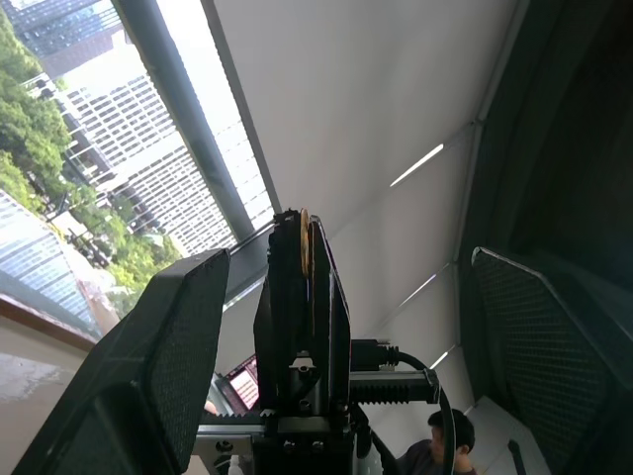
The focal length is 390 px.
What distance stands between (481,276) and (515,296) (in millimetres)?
20

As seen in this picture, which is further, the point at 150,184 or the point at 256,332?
the point at 150,184

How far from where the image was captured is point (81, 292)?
633mm

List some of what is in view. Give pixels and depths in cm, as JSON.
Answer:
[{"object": "coin", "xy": [305, 242], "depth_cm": 12.5}]

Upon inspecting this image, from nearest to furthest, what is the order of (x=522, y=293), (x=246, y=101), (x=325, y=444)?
(x=522, y=293) < (x=325, y=444) < (x=246, y=101)

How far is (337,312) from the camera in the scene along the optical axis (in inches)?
5.11

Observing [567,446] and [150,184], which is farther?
[150,184]

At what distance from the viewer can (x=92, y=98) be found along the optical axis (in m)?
1.142

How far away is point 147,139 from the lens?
133.7cm

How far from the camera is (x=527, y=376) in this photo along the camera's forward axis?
0.256 ft

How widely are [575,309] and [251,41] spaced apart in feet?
3.406

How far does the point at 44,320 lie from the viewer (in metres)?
0.457

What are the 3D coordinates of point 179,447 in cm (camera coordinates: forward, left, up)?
(6.9, 2.4, -3.8)

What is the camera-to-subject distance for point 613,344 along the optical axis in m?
0.062

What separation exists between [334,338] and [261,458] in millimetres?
50

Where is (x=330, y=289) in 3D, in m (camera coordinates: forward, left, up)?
(0.125, -0.005, -0.017)

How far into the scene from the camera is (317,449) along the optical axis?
0.131 meters

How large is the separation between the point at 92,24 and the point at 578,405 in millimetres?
1322
